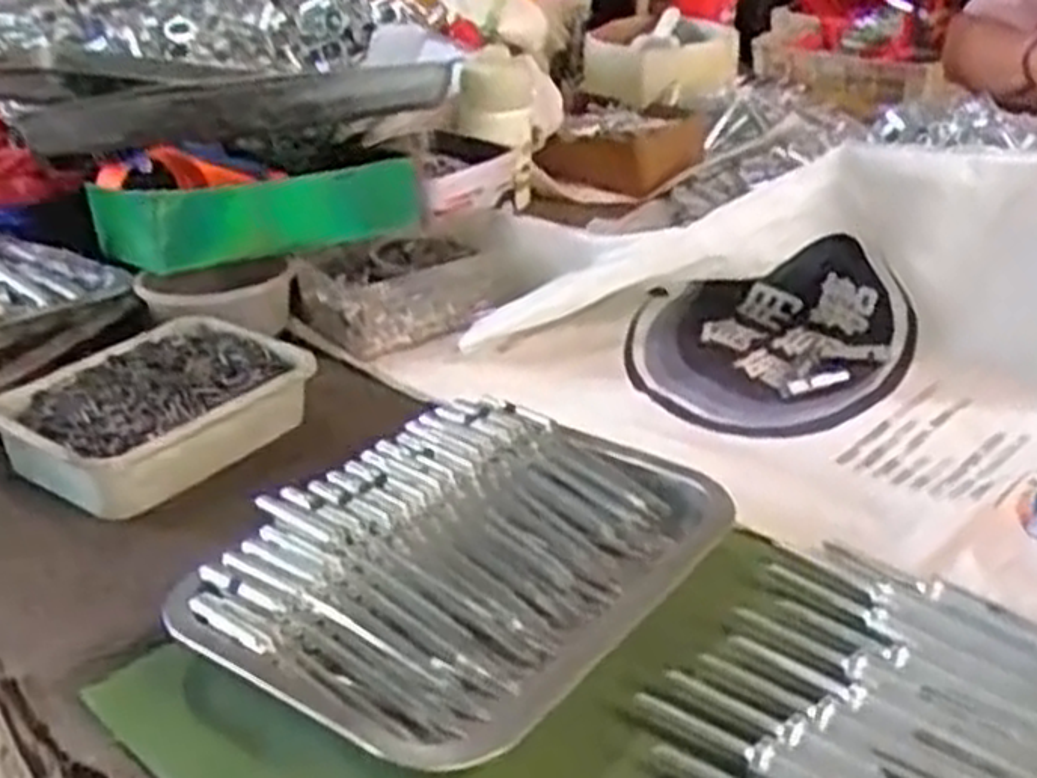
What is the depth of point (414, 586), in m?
0.546
